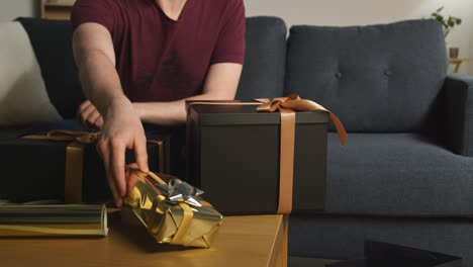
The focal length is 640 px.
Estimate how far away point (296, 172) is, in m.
1.29
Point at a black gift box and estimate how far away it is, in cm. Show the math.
Location: (255, 158)
Endpoints: (188, 145), (325, 172)
Apparent size = √((325 − 188)² + (172 − 145)²) = 140 px
Physical size ≈ 28.0 cm
Depth = focal length × physical size ÷ apparent size = 640 × 28.0 ÷ 140 = 128.0 cm
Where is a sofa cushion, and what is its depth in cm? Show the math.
Location: (370, 73)
Endpoints: (287, 65), (443, 79)
Apparent size = √((443 − 287)² + (79 − 65)²) = 157 px
Physical size ≈ 65.7 cm
Depth = focal length × physical size ÷ apparent size = 640 × 65.7 ÷ 157 = 267.8 cm
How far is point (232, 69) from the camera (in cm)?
196.9
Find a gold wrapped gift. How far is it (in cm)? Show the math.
Location: (172, 209)
Endpoints: (126, 176), (213, 237)
Apparent size = √((213 − 126)² + (237 − 176)²) = 106 px
Physical size ≈ 18.2 cm
Depth = focal length × physical size ÷ apparent size = 640 × 18.2 ÷ 106 = 109.9 cm
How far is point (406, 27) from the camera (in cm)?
271.4
